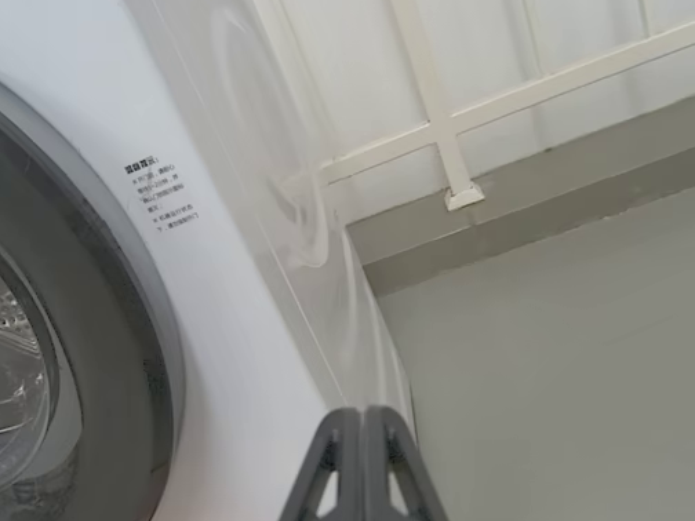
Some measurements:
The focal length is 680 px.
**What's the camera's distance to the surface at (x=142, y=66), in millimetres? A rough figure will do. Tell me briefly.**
The camera is separated from the surface at (x=142, y=66) by 405 millimetres.

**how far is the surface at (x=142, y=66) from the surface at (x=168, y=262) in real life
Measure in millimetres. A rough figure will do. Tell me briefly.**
The real-world distance between the surface at (x=168, y=262) and the surface at (x=142, y=66) is approximately 118 millimetres.

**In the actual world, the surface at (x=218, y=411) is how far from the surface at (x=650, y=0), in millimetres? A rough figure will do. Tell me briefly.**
The surface at (x=650, y=0) lies at a distance from the surface at (x=218, y=411) of about 1176 millimetres.

